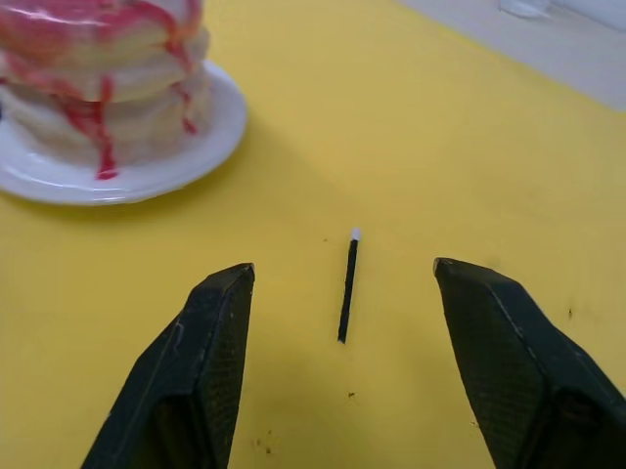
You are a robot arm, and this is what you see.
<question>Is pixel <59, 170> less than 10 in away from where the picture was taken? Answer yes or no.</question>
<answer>yes</answer>
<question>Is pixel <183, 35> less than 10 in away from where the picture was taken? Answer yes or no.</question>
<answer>yes</answer>
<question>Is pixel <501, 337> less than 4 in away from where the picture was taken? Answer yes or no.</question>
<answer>yes</answer>
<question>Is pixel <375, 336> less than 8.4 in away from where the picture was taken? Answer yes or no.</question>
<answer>yes</answer>
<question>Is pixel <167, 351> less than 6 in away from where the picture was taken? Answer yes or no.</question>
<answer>yes</answer>
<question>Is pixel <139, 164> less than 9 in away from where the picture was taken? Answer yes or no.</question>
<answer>yes</answer>
